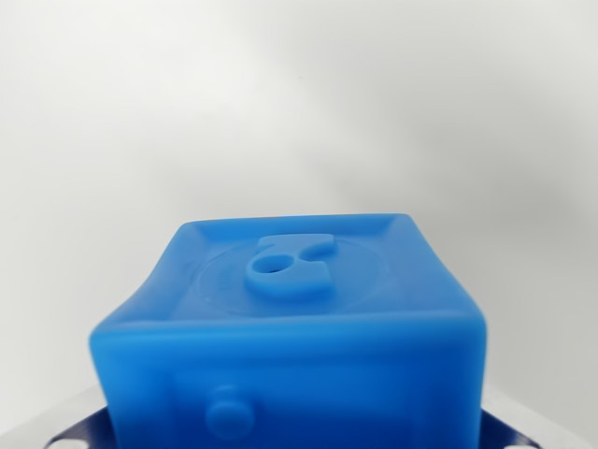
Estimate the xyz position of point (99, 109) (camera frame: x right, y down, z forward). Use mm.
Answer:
(-99, -56, 228)

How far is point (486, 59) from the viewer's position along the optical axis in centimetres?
22.2

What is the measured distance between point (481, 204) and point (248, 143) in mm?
121

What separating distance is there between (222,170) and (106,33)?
8.1 centimetres

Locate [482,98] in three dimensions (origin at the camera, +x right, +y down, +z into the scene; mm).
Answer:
(84, -61, 227)

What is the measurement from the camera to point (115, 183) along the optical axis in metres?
0.238

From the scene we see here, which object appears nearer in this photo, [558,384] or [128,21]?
[128,21]

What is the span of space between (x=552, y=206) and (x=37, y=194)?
0.850ft

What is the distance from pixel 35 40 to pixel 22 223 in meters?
0.089

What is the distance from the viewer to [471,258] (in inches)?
9.77

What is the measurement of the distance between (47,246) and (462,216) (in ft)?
0.703

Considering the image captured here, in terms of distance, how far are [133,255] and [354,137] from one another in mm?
129

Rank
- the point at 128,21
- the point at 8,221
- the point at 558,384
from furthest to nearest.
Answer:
the point at 558,384, the point at 8,221, the point at 128,21

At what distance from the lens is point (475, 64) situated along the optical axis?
0.223 meters

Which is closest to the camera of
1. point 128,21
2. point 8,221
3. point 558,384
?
point 128,21

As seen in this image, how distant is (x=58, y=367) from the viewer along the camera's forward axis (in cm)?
26.4

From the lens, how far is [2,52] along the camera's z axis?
0.727 ft

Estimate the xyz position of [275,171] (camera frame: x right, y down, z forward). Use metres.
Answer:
(-0.016, -0.027, 0.236)

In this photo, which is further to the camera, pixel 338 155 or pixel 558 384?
pixel 558 384

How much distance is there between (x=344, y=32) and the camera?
21.9 cm

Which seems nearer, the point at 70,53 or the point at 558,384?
the point at 70,53

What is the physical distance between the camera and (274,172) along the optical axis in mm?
236

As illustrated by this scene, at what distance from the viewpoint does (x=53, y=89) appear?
0.226m
